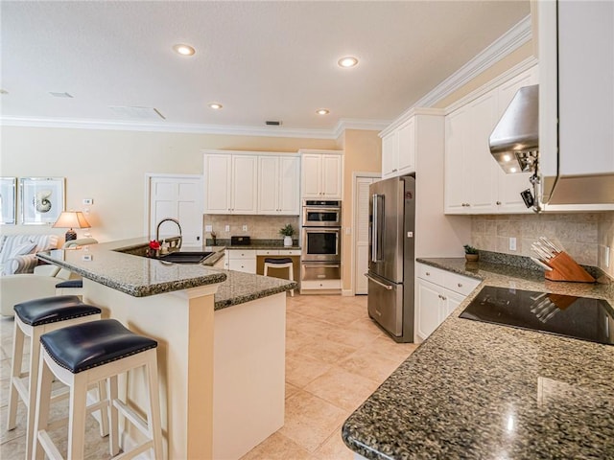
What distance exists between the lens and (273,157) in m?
5.23

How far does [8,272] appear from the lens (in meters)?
3.85

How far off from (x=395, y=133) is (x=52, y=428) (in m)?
3.77

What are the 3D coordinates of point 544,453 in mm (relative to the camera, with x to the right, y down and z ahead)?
(367, 346, 458)

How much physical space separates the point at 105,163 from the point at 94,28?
3.13 meters

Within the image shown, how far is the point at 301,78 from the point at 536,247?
2.89 metres

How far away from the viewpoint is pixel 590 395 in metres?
0.64

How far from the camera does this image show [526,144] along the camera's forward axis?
1055 mm

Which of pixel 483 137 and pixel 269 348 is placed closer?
pixel 269 348

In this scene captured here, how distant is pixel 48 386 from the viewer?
1.40 m

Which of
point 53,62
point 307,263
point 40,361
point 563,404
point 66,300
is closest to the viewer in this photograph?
point 563,404

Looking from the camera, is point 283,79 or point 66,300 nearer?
point 66,300

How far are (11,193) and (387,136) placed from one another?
612cm

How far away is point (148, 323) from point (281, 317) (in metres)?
0.69

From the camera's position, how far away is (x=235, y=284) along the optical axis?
1.70 metres

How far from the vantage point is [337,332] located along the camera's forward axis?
3377 millimetres

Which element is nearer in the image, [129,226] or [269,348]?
[269,348]

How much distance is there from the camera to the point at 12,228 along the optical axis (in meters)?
5.01

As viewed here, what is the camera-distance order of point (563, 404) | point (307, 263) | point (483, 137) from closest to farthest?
point (563, 404) → point (483, 137) → point (307, 263)

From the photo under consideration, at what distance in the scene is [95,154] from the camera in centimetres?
515

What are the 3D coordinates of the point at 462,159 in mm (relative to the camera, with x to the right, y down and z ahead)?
(1463, -662, 2783)

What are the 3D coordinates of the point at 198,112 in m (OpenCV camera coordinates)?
(-1.71, -1.85, 4.66)

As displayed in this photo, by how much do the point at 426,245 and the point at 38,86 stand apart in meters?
5.09
